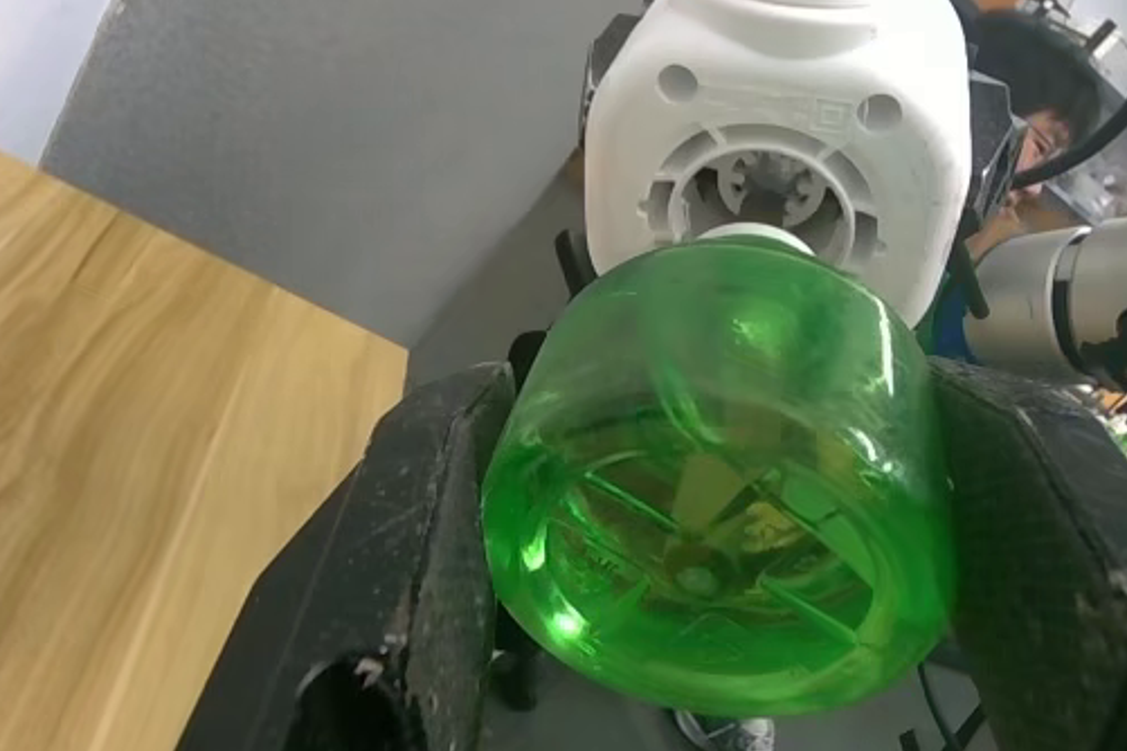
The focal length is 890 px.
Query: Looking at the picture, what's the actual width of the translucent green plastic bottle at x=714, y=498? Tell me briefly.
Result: Around 4.2 centimeters, I'd say.
